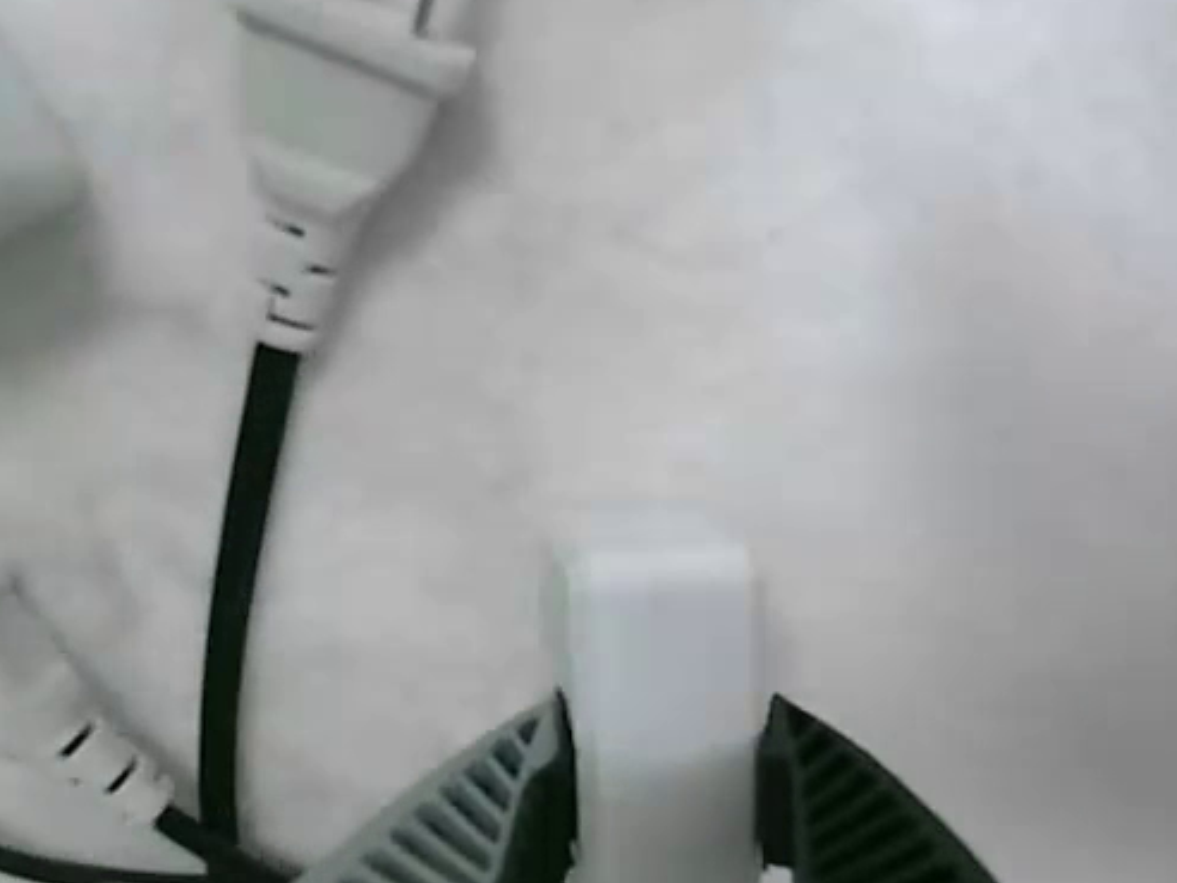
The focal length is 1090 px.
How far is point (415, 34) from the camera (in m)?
0.106
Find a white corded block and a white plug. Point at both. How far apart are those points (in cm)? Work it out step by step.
White corded block: at (649, 592), depth: about 11.1 cm
White plug: at (345, 84), depth: about 10.8 cm
Difference across the image: about 5.9 cm
Depth difference = 11.1 - 10.8 = 0.3 cm
Straight-line distance = sqrt(difference across the image^2 + depth difference^2) = sqrt(5.9^2 + 0.3^2) = 5.9 cm
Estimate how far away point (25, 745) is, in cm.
14.5
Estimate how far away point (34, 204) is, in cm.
11.2
